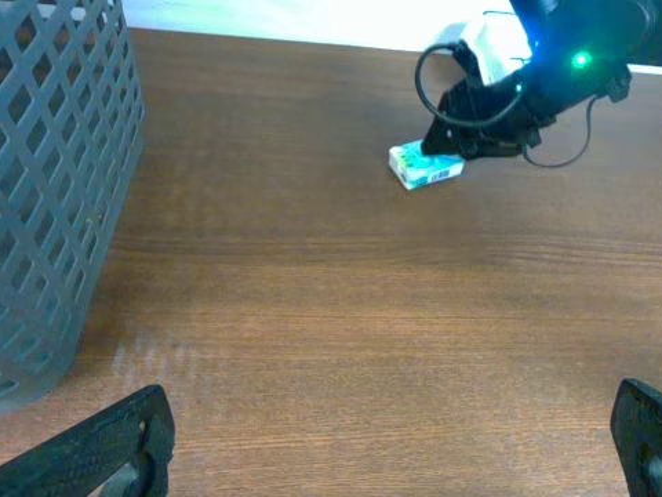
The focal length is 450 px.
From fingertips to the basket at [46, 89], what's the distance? 0.314 m
